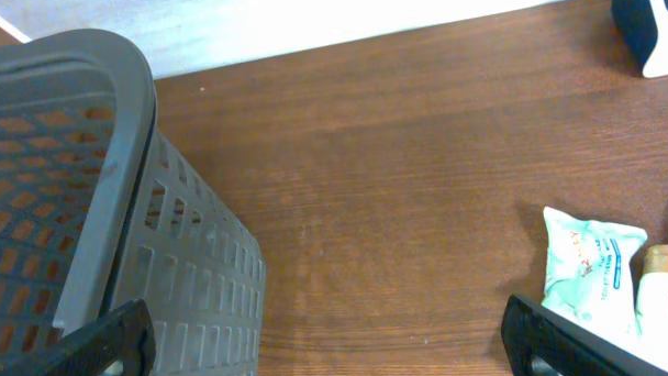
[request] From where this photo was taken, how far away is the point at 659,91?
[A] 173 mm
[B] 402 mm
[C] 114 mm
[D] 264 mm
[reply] B
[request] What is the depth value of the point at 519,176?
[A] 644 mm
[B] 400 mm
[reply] B
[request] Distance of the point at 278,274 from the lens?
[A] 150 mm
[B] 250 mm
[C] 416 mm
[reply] C
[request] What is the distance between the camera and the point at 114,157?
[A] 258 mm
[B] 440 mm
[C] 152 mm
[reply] C
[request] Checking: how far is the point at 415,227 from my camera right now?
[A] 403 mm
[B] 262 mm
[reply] A
